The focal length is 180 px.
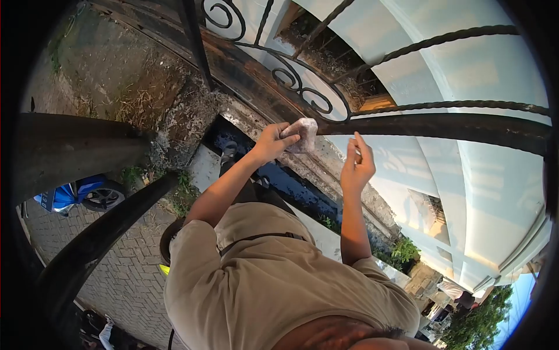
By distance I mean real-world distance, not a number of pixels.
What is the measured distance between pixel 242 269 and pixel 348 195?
26.7cm

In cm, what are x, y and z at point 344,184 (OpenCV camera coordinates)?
(12.9, 2.0, 37.4)

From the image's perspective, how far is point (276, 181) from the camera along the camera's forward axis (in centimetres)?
202.8

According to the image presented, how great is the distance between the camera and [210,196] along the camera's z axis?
367 millimetres

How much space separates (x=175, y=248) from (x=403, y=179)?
1.183 m

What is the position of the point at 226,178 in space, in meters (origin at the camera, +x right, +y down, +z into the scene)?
(-0.131, 0.007, 0.380)

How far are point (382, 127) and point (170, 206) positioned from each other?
4.964 feet

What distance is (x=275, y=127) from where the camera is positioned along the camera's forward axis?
1.321 ft

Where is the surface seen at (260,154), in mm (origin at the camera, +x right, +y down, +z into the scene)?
(-54, -46, 382)

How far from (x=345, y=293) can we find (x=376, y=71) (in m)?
0.524

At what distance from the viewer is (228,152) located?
1301mm

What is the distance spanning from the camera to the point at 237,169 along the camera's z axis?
0.382 metres

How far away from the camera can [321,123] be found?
0.629m

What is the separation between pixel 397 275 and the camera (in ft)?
8.468

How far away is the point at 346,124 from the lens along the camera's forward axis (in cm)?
50.4

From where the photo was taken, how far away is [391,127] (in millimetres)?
339
